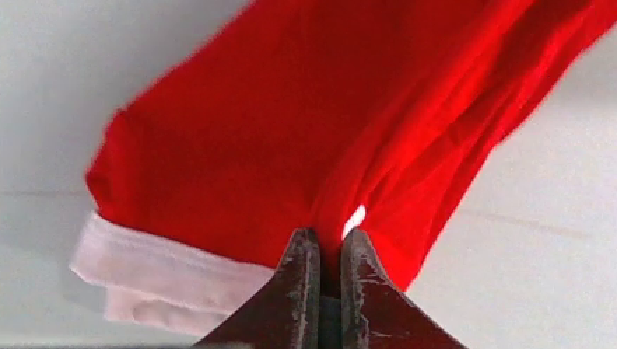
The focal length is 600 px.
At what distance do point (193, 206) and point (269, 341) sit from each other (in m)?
0.13

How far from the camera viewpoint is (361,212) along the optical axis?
0.490 ft

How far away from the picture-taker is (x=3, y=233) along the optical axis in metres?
0.21

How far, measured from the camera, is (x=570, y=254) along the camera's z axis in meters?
0.26

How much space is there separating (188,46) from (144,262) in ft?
0.26

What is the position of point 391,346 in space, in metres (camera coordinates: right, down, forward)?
(0.011, 0.022, 0.078)

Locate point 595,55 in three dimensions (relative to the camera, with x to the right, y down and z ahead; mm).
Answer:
(127, -52, 258)

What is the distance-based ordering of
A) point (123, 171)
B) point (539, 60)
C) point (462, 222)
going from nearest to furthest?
point (539, 60) < point (123, 171) < point (462, 222)

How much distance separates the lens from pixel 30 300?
211mm

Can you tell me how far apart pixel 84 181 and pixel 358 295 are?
0.460 feet

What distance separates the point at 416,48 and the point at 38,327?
0.17 m

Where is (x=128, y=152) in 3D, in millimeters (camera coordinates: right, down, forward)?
(-61, -8, 209)

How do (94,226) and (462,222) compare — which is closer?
(94,226)

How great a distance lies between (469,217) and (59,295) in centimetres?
15.8

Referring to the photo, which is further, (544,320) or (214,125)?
(544,320)

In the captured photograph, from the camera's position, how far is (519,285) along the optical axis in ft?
0.83

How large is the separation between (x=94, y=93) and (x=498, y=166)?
0.16 meters

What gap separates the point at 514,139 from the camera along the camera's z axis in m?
0.25

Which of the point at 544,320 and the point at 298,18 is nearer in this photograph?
the point at 298,18

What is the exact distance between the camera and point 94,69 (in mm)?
212

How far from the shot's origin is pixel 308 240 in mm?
133

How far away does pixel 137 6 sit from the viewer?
0.705 ft

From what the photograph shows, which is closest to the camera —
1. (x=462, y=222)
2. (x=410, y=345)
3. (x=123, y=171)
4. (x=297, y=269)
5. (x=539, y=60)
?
(x=410, y=345)
